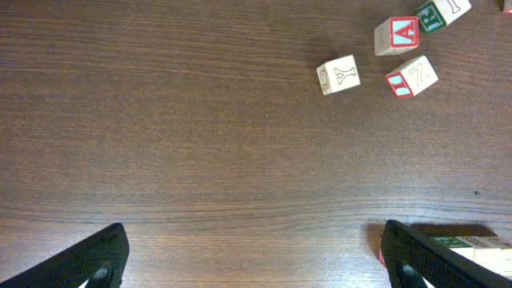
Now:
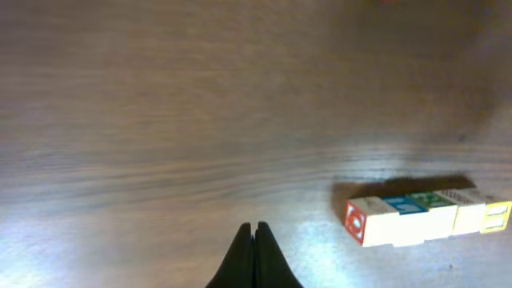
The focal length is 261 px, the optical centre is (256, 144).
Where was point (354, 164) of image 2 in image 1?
[383, 210]
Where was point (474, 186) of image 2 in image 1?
[494, 235]
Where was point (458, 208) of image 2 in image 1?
[474, 250]
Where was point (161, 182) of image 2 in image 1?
[246, 216]
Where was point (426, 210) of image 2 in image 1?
hidden
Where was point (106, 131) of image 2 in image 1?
[216, 181]
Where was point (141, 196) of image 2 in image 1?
[233, 224]
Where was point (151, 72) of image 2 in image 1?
[247, 145]
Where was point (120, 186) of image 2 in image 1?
[221, 217]
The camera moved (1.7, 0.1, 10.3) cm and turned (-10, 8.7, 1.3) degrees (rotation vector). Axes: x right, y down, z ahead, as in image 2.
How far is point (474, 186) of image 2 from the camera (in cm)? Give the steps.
Match in image 1: (494, 235)
Lens distortion: small
Corrected for the turn = (494, 235) rotated by (10, -8.7, -1.3) degrees = (424, 175)
Parallax in x = 424 - 474 = -50 px
Pixels from centre = 424 - 256 = 168 px
Depth = (focal length * move right - pixels from centre * move ahead) / parallax = (261 * 1.7 - 168 * 10.3) / (-50) = (443.7 - 1730.4) / (-50) = -1286.7 / (-50) = 25.7 cm
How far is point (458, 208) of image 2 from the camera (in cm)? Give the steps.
Match in image 1: (474, 250)
Lens distortion: small
Corrected for the turn = (474, 250) rotated by (10, -8.7, -1.3) degrees = (407, 188)
Parallax in x = 407 - 458 = -51 px
Pixels from centre = 407 - 256 = 151 px
Depth = (focal length * move right - pixels from centre * move ahead) / parallax = (261 * 1.7 - 151 * 10.3) / (-51) = (443.7 - 1555.3) / (-51) = -1111.6 / (-51) = 21.8 cm
